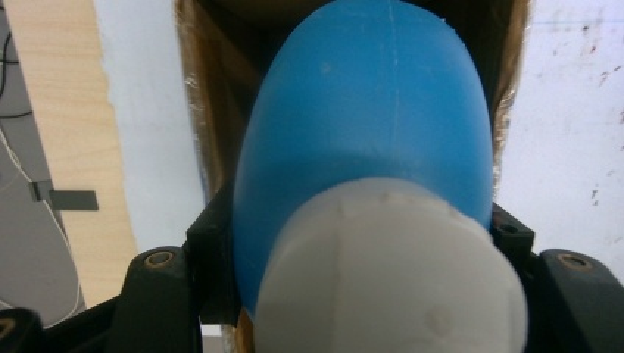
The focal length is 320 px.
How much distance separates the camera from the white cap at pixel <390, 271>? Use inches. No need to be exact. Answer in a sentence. It's roughly 2 inches from the lens.
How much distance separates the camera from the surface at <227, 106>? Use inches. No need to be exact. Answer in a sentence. It's roughly 5 inches from the lens.
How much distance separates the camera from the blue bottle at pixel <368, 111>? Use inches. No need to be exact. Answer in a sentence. It's roughly 3 inches from the lens.
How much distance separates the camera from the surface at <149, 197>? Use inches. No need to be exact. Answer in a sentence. It's roughly 11 inches from the lens.
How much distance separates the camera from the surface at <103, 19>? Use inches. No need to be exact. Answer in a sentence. It's roughly 10 inches from the lens.
